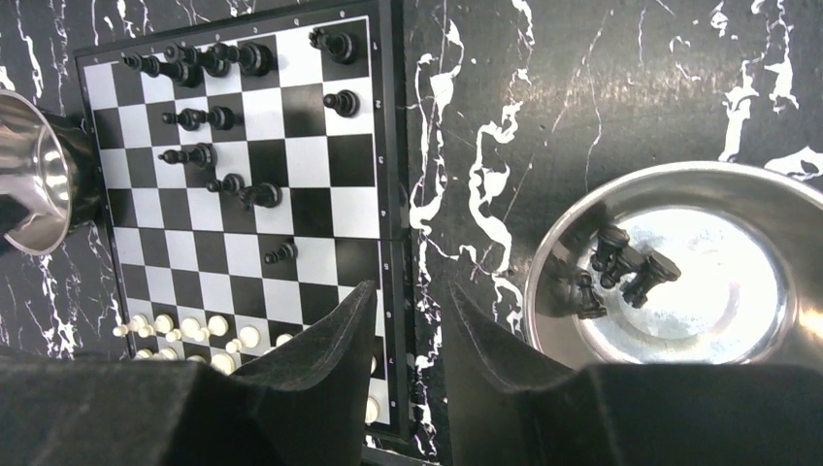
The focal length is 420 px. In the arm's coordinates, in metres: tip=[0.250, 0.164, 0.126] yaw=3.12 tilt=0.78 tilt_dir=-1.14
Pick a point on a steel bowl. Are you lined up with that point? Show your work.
Steel bowl: at (47, 154)
Where the gripper would land, going straight down: (483, 239)
Gap right in the picture ~ -0.416 m
Gap up in the picture ~ 0.053 m
Picture right, in the arm's axes = (cos(yaw), sin(yaw)) = (cos(3.12), sin(3.12)) = (-1.000, 0.022)
Picture up, in the arm's axes = (-sin(yaw), cos(yaw)) = (-0.022, -1.000)
Move = gap right * picture right + gap up * picture up = -0.416 * (-1.000, 0.022) + 0.053 * (-0.022, -1.000) = (0.415, -0.062) m
Target = tip + move = (0.250, 0.164) + (0.415, -0.062) = (0.665, 0.102) m
Length of the move = sqrt(0.415**2 + (-0.062)**2) = 0.420 m
Lined up (within 0.02 m)? 0.420 >= 0.02, so no
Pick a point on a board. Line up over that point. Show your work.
Board: at (192, 243)
Where the gripper would land, going straight down: (483, 239)
Gap right in the picture ~ -0.222 m
Gap up in the picture ~ -0.016 m
Picture right, in the arm's axes = (cos(yaw), sin(yaw)) = (cos(3.12), sin(3.12)) = (-1.000, 0.022)
Picture up, in the arm's axes = (-sin(yaw), cos(yaw)) = (-0.022, -1.000)
Move = gap right * picture right + gap up * picture up = -0.222 * (-1.000, 0.022) + (-0.016) * (-0.022, -1.000) = (0.222, 0.011) m
Target = tip + move = (0.250, 0.164) + (0.222, 0.011) = (0.472, 0.175) m
Length of the move = sqrt(0.222**2 + 0.011**2) = 0.222 m
Lined up before the move (within 0.02 m)? 0.222 >= 0.02, so no
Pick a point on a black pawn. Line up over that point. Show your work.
Black pawn: at (344, 102)
Where the gripper would land, going straight down: (483, 239)
Gap right in the picture ~ -0.078 m
Gap up in the picture ~ 0.080 m
Picture right, in the arm's axes = (cos(yaw), sin(yaw)) = (cos(3.12), sin(3.12)) = (-1.000, 0.022)
Picture up, in the arm's axes = (-sin(yaw), cos(yaw)) = (-0.022, -1.000)
Move = gap right * picture right + gap up * picture up = -0.078 * (-1.000, 0.022) + 0.080 * (-0.022, -1.000) = (0.076, -0.082) m
Target = tip + move = (0.250, 0.164) + (0.076, -0.082) = (0.326, 0.082) m
Length of the move = sqrt(0.076**2 + (-0.082)**2) = 0.112 m
Lined up before the move (within 0.02 m)? 0.112 >= 0.02, so no
